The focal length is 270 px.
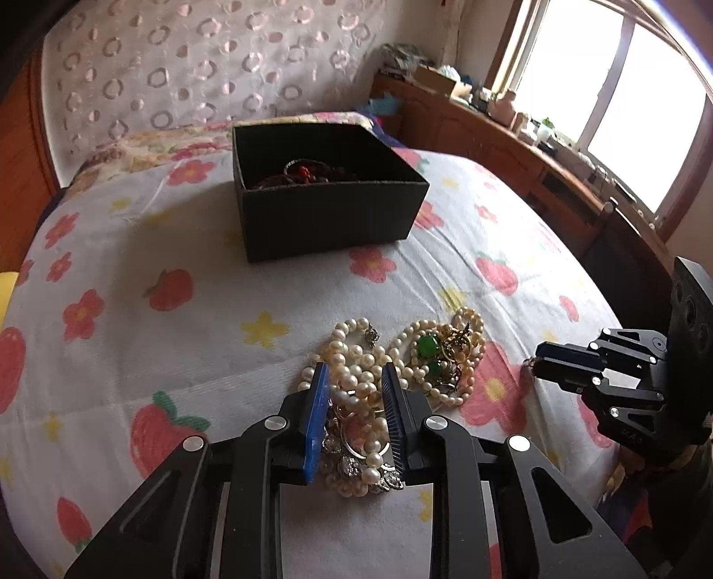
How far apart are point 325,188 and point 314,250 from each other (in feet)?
0.17

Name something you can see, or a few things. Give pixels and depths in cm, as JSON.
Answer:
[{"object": "black box", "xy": [330, 209], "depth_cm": 16.2}]

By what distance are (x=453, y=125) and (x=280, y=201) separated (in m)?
1.62

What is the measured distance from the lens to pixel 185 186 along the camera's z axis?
0.21 m

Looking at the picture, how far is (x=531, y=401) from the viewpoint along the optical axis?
0.15 metres

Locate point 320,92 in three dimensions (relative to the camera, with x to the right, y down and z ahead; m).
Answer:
(-0.259, -1.536, 1.561)

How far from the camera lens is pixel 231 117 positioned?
1445 mm

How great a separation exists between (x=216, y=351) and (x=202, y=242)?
9.1 cm

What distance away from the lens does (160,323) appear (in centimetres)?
13.4

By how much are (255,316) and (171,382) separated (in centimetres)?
6.3

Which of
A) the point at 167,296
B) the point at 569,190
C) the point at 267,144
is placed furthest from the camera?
the point at 569,190

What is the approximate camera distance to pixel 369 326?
161 millimetres

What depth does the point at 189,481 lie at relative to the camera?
4.7 centimetres

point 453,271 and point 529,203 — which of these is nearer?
point 453,271

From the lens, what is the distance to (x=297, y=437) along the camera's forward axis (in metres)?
0.07

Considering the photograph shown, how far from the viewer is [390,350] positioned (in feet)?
0.51

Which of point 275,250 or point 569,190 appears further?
point 569,190

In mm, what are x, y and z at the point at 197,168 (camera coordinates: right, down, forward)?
(-174, -148, 237)
